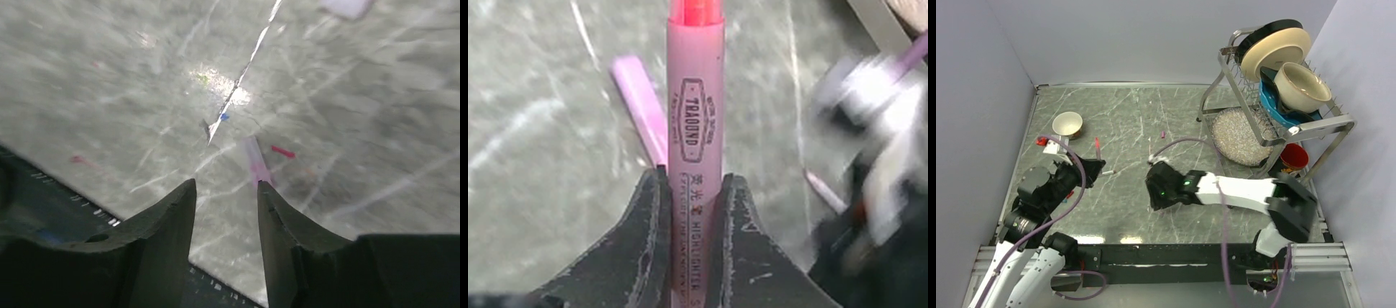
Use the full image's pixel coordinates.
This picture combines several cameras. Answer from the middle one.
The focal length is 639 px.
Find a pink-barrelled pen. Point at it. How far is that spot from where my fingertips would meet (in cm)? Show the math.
Where the fingertips would meet: pixel (705, 187), depth ≈ 14.9 cm
Pink-barrelled pen: pixel (694, 83), depth ≈ 11.8 cm
Forward = object depth - fingertip depth = 11.8 - 14.9 = -3.1 cm
Right of the fingertips ≈ -0.1 cm
Down from the fingertips ≈ -2.3 cm
Straight-line distance = √(forward² + right² + down²) = √((-3.1)² + (-0.1)² + (-2.3)²) = 3.9 cm
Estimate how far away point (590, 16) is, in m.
0.486
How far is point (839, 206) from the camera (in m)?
0.512
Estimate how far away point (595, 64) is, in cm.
47.0
